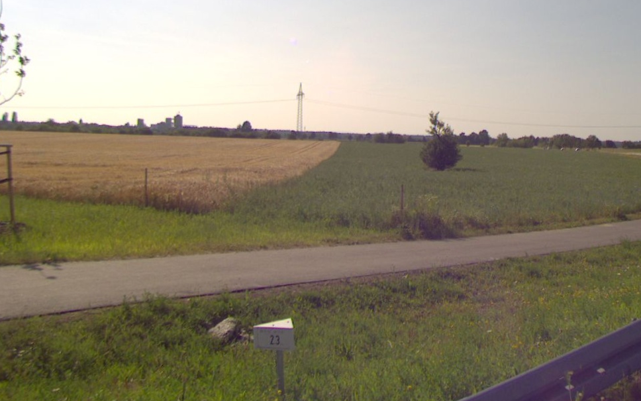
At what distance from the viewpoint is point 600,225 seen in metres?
22.3

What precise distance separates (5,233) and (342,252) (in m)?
6.73

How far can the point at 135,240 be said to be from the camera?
13448mm

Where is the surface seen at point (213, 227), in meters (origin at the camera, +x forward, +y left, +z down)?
(15.24, 2.40, 0.58)

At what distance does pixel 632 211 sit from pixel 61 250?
991 inches

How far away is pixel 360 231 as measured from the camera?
16386mm

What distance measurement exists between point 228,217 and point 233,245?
5.12 m

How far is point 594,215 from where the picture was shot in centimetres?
2526

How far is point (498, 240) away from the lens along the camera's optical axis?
1605 cm

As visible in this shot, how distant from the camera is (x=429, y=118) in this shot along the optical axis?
75652mm

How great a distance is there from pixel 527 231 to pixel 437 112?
57397 mm

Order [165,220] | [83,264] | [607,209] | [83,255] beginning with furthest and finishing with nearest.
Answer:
[607,209] > [165,220] > [83,255] > [83,264]

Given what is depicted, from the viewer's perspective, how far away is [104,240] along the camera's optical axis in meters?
12.9

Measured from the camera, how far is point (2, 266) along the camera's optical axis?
10003 millimetres

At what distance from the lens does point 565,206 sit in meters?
23.4

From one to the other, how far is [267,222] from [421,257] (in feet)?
19.8

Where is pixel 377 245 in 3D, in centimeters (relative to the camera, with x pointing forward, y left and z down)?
(1410, -124, 92)

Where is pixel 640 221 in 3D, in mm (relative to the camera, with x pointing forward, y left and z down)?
(24143, -12066, 772)

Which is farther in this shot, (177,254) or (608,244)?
(608,244)

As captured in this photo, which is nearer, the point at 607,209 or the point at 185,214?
the point at 185,214

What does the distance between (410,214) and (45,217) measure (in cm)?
883

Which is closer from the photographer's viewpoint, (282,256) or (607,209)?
(282,256)

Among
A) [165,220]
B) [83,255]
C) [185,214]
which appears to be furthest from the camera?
[185,214]
